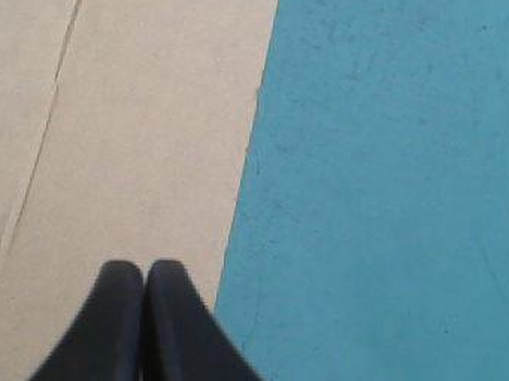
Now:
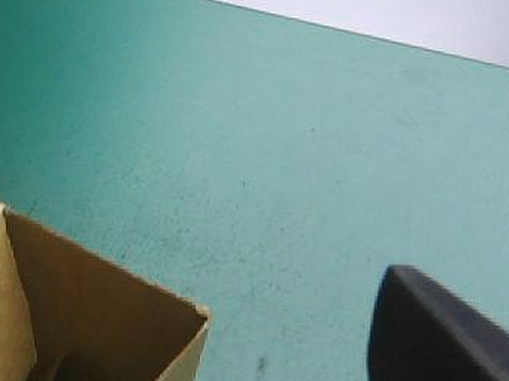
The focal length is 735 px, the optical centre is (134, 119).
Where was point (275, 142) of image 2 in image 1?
out of view
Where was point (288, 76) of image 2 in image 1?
out of view
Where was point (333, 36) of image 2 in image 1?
out of view
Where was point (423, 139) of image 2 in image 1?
out of view
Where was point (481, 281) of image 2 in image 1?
out of view
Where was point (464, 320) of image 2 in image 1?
on the gripper
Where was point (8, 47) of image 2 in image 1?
out of view
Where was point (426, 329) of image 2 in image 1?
on the gripper
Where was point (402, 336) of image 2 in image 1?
on the gripper
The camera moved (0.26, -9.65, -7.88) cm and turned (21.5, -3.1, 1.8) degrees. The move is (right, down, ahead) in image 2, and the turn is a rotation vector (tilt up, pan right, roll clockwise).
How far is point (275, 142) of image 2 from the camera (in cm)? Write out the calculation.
Same point in image 1: out of view, so can't triangulate
Depth by eye ≈ 61.5 cm
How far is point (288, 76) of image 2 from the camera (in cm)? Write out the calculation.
Same point in image 1: out of view, so can't triangulate
Depth by eye ≈ 66.9 cm
